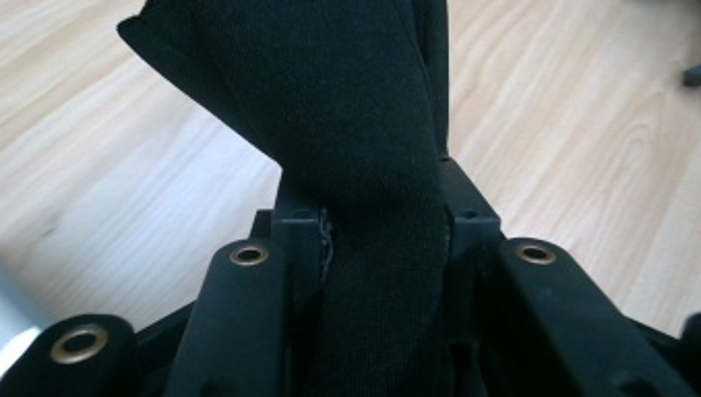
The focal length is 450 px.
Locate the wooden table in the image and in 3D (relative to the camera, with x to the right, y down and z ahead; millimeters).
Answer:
(52, 100), at (-175, -58, 256)

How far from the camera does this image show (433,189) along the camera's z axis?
0.297 feet

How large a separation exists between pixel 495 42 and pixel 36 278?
32.4 centimetres

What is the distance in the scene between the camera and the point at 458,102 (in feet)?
0.997

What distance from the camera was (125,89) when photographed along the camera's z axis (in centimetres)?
26.6

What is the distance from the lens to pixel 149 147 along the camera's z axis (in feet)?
0.834

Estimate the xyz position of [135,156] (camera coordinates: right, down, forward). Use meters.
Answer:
(-0.123, -0.024, 0.251)

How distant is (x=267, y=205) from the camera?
0.830ft

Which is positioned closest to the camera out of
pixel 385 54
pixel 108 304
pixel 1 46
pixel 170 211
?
pixel 385 54

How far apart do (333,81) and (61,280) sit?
20.5 centimetres

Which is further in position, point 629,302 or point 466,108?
point 466,108

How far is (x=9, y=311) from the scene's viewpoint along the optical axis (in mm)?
208

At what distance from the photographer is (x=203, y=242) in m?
0.238

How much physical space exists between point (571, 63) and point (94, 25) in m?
0.333

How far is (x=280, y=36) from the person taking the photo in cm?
8.0

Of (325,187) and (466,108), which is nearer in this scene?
(325,187)

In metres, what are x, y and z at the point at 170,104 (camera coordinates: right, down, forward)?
(-0.110, -0.057, 0.268)

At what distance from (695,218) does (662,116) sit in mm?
77

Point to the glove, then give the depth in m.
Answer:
(331,77), 0.083 m
